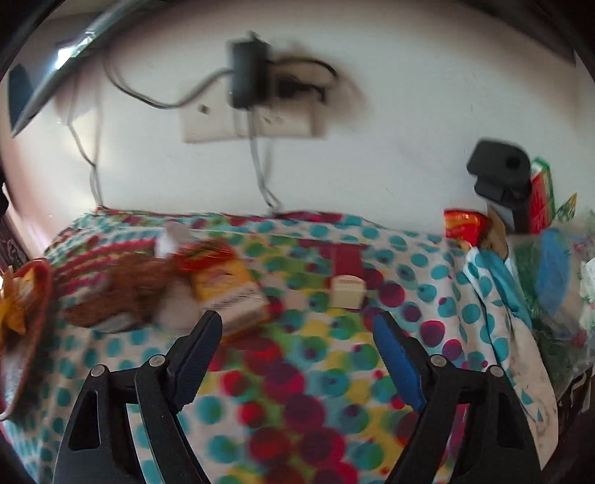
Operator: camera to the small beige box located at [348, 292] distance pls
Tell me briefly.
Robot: Looks like 19.2 centimetres.
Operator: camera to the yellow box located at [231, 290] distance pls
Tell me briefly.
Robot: Looks like 18.8 centimetres.
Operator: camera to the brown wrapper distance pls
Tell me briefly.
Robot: Looks like 13.7 centimetres.
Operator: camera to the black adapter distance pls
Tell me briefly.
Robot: Looks like 15.3 centimetres.
